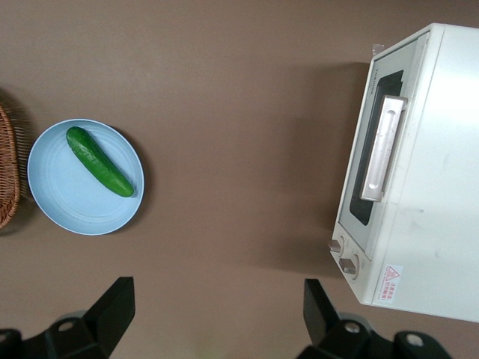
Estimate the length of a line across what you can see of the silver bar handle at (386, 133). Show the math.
True size ≈ 13.3 cm
Edges: (371, 200), (396, 96)
Apparent size = √((396 - 371)² + (200 - 96)²) = 107 px
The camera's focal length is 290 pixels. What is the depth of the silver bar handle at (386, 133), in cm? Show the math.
Distance from the camera = focal length × true size / apparent size = 290 × 13.3 / 107 = 36.0 cm
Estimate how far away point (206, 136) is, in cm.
55.1
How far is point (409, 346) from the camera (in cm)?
8.6
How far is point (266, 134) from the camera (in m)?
0.55
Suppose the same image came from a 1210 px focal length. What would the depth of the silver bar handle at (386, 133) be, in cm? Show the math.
Distance from the camera = focal length × true size / apparent size = 1210 × 13.3 / 107 = 150.4 cm
